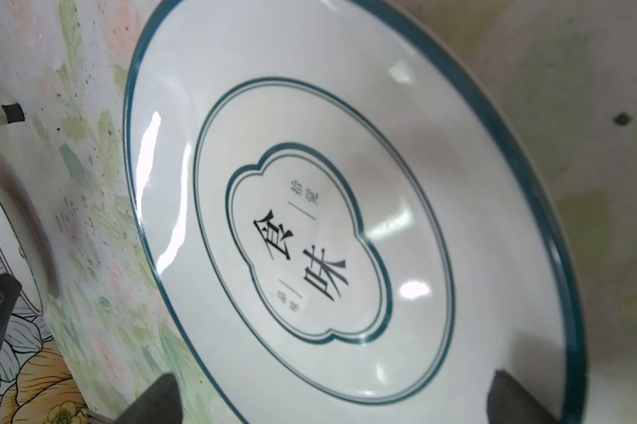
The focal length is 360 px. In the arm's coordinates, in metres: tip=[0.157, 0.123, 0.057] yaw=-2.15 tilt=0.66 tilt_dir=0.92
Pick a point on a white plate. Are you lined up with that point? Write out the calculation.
White plate: pixel (349, 230)
Where the gripper would land if lowered straight down: (401, 303)
Offset right in the image ≈ -0.022 m
Offset up in the image ≈ 0.018 m
Image right, in the arm's axes = (cos(yaw), sin(yaw)) = (cos(-2.15), sin(-2.15)) = (-0.547, -0.837)
Image up, in the arm's axes = (-sin(yaw), cos(yaw)) = (0.837, -0.547)
Move = offset right * image right + offset up * image up = -0.022 * (-0.547, -0.837) + 0.018 * (0.837, -0.547) = (0.027, 0.009) m
Goal = tip + move = (0.157, 0.123) + (0.027, 0.009) = (0.184, 0.132) m
Length of the move = sqrt(0.027^2 + 0.009^2) = 0.028 m
Lined up (within 0.02 m)? 0.028 >= 0.02, so no
